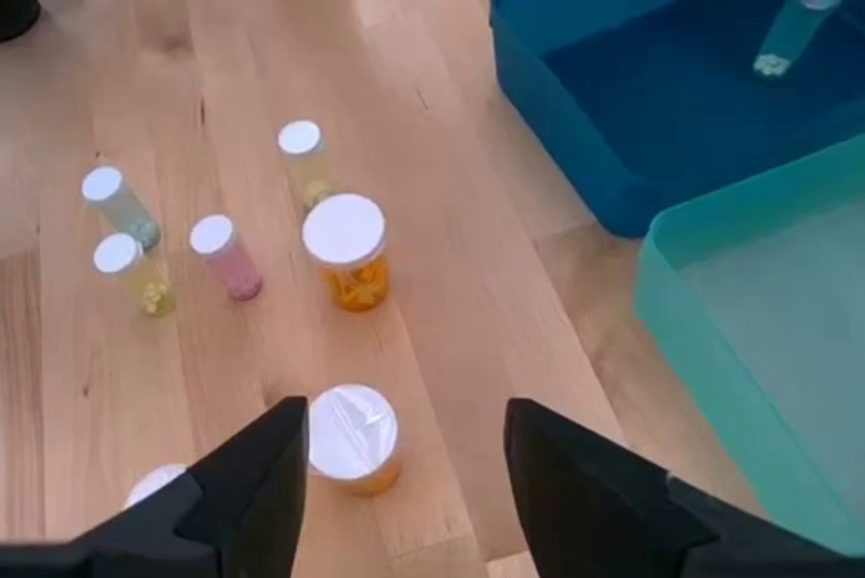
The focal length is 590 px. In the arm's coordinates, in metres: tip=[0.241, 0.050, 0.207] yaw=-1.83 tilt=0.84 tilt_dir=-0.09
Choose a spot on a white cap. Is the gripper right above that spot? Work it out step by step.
White cap: pixel (344, 227)
Where the gripper would land: (457, 553)
Error right in the picture ≈ -0.047 m
Error up in the picture ≈ 0.160 m
Picture right, in the arm's axes = (cos(yaw), sin(yaw)) = (cos(-1.83), sin(-1.83)) = (-0.256, -0.967)
Picture up, in the arm's axes = (-sin(yaw), cos(yaw)) = (0.967, -0.256)
Move = error right * picture right + error up * picture up = -0.047 * (-0.256, -0.967) + 0.160 * (0.967, -0.256) = (0.167, 0.004) m
Goal = tip + move = (0.241, 0.050) + (0.167, 0.004) = (0.408, 0.054) m
Length of the move = sqrt(0.167^2 + 0.004^2) = 0.167 m
Lined up (within 0.02 m)? 0.167 >= 0.02, so no
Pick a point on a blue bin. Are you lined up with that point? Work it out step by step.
Blue bin: pixel (657, 118)
Where the gripper would land: (457, 553)
Error right in the picture ≈ 0.156 m
Error up in the picture ≈ 0.277 m
Picture right, in the arm's axes = (cos(yaw), sin(yaw)) = (cos(-1.83), sin(-1.83)) = (-0.256, -0.967)
Picture up, in the arm's axes = (-sin(yaw), cos(yaw)) = (0.967, -0.256)
Move = error right * picture right + error up * picture up = 0.156 * (-0.256, -0.967) + 0.277 * (0.967, -0.256) = (0.228, -0.222) m
Goal = tip + move = (0.241, 0.050) + (0.228, -0.222) = (0.469, -0.172) m
Length of the move = sqrt(0.228^2 + (-0.222)^2) = 0.318 m
Lined up (within 0.02 m)? 0.318 >= 0.02, so no
